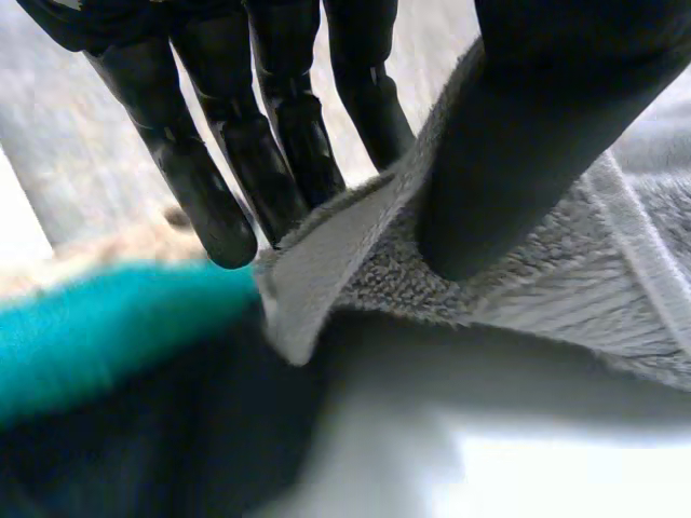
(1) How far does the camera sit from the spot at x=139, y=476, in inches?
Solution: That's 4.7 in.
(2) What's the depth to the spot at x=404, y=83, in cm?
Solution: It's roughly 62.3 cm from the lens.
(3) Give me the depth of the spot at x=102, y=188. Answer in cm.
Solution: Somewhere near 58.1 cm.
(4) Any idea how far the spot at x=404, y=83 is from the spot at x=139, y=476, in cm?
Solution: Best guess: 61.7 cm.
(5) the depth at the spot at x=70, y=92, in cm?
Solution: Estimated at 54.0 cm.
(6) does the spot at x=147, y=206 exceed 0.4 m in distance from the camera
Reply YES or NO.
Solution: YES
